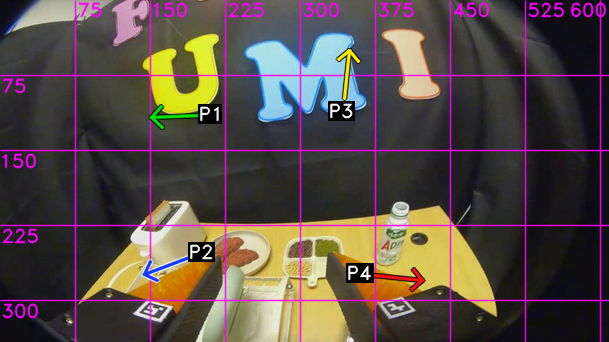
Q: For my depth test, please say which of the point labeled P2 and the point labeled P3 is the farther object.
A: The point labeled P3.
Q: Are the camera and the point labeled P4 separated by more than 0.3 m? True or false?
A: True.
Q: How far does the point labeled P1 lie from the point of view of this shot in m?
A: Around 0.605 m.
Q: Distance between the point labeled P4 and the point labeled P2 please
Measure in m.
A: Around 0.729 m.
